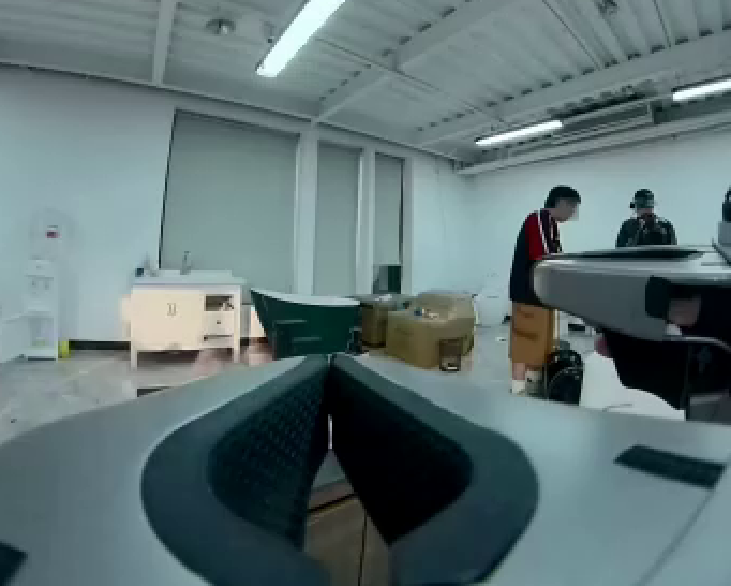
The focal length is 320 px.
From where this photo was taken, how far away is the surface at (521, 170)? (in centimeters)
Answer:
474.7 cm.
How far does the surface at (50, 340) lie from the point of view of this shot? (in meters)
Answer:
2.135 m.
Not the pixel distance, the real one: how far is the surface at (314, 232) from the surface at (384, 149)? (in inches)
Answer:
67.7 in.
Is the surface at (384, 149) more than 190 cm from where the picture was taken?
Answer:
Yes.
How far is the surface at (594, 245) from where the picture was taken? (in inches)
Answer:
161.8 in.
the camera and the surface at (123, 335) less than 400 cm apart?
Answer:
Yes.
